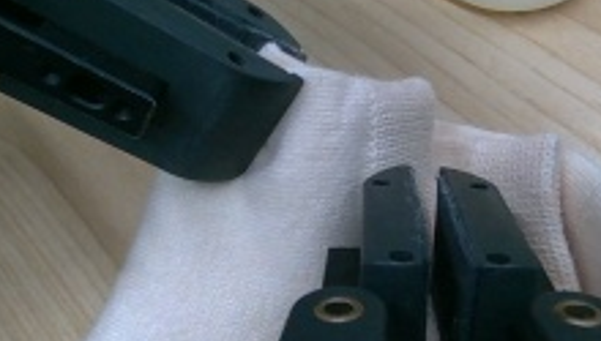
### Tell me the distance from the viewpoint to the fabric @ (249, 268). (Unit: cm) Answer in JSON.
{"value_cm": 9.2}

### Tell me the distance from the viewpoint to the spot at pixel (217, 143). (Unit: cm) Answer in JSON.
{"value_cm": 9.1}

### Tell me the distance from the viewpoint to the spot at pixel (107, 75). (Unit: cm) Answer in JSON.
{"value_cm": 8.8}

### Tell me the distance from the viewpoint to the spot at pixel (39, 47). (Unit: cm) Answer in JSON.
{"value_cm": 8.5}

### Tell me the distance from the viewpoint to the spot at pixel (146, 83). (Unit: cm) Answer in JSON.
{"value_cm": 9.0}

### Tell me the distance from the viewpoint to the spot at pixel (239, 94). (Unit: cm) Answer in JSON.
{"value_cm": 8.6}

